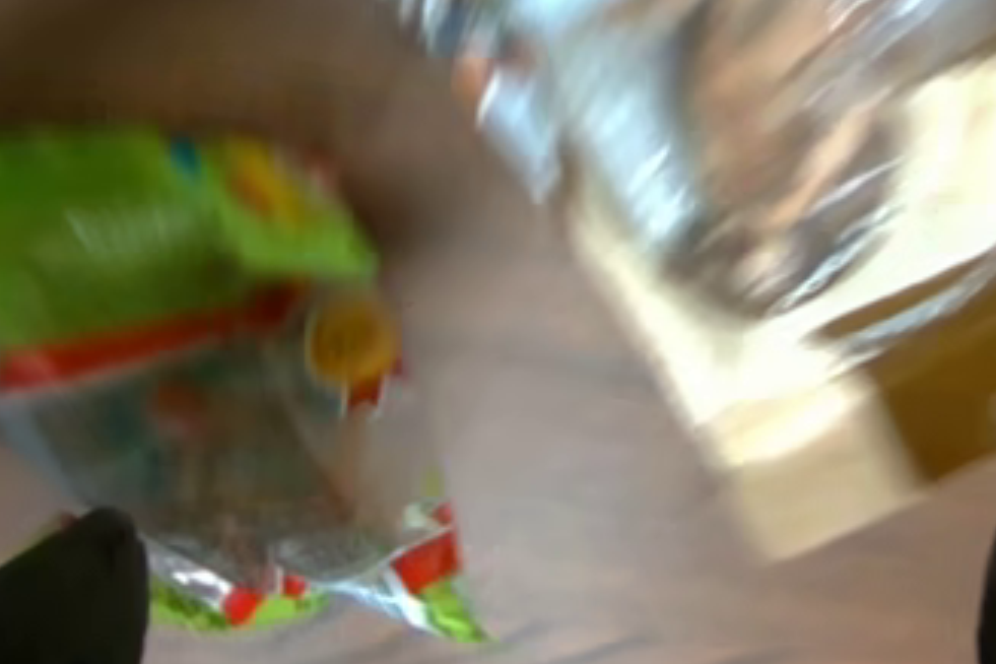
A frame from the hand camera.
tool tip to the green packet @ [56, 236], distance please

5.7 in.

